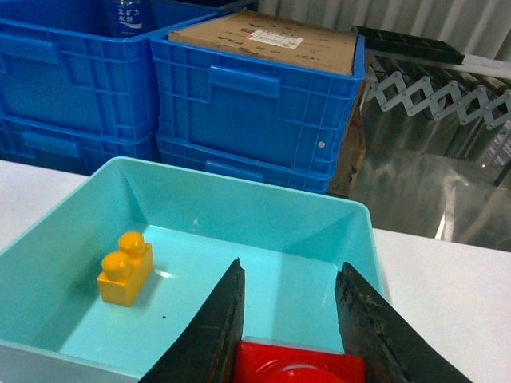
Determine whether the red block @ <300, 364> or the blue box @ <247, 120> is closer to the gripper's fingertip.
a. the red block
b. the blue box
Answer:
a
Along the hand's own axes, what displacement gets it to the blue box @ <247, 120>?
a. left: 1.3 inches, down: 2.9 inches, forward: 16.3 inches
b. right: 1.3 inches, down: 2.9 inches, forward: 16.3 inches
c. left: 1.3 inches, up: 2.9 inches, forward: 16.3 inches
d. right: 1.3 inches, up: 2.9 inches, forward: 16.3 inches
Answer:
a
